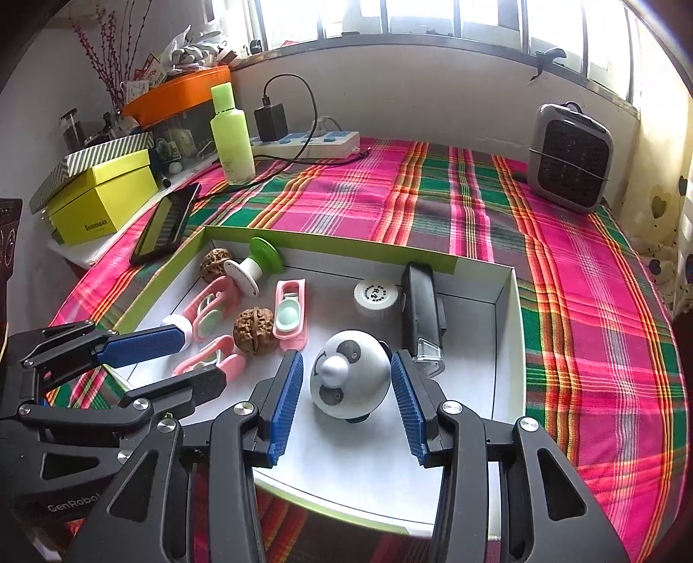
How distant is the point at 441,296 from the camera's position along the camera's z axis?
17.3 centimetres

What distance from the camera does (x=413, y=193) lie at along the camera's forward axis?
0.28 m

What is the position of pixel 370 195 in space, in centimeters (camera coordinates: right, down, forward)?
(2.8, -10.2, 27.2)

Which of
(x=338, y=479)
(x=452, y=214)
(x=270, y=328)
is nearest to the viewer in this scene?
(x=338, y=479)

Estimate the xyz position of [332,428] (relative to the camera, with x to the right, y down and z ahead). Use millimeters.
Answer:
(-6, 71, 124)

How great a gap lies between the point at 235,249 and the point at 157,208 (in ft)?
0.75

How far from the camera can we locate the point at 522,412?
0.08m

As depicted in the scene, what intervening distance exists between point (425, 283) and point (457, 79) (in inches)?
18.58

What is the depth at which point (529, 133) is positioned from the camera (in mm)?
361

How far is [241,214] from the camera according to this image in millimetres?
278

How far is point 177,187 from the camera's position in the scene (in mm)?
395

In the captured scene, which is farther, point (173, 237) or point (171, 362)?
point (173, 237)

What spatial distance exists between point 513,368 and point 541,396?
42 millimetres

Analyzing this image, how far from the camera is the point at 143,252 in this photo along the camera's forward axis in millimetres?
246

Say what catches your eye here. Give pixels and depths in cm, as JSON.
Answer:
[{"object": "black case", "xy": [420, 311], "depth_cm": 13.5}, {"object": "panda toy", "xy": [349, 379], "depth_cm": 10.7}]

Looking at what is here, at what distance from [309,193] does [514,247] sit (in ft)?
0.74

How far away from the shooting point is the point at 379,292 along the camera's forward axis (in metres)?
0.16

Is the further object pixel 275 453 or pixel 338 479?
pixel 338 479
